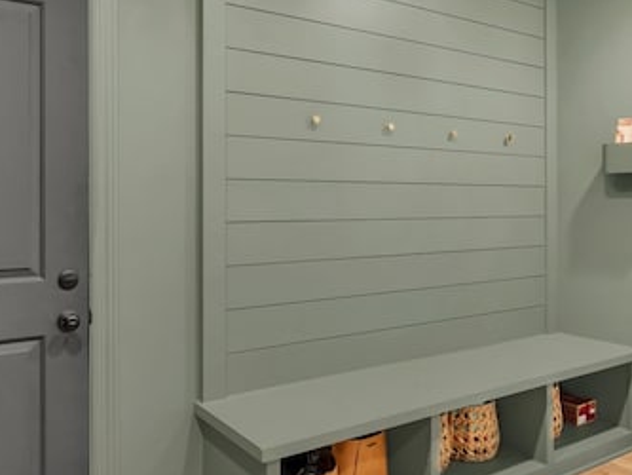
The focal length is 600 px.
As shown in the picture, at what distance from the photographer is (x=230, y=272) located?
2403 mm

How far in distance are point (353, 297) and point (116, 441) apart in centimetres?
116

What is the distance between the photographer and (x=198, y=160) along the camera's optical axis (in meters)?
2.32

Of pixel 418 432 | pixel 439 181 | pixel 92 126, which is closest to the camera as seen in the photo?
pixel 92 126

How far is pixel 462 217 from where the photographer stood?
10.4 ft

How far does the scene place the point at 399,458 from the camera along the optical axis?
260 cm

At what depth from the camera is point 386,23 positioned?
2821mm

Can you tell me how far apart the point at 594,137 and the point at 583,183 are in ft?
0.86

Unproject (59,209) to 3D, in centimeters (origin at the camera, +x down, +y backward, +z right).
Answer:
(-10, -204, -88)

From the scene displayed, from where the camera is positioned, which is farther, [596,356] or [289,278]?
[596,356]

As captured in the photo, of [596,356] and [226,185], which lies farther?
[596,356]

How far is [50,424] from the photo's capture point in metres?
2.07

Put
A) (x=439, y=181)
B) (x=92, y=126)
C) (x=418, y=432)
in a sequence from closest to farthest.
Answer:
(x=92, y=126) < (x=418, y=432) < (x=439, y=181)

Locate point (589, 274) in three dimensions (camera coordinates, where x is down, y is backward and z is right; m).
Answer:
(0.20, -3.45, 1.55)

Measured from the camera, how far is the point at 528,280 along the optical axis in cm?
348

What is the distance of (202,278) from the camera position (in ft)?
7.64

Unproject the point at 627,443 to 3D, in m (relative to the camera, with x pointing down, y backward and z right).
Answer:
(1.06, -3.21, 1.61)

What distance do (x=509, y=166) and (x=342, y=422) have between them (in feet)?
6.08

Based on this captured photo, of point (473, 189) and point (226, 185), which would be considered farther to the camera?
point (473, 189)

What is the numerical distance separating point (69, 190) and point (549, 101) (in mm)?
2738

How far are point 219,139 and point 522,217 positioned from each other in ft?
6.34

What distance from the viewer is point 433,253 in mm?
3064

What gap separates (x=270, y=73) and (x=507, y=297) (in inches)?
73.2
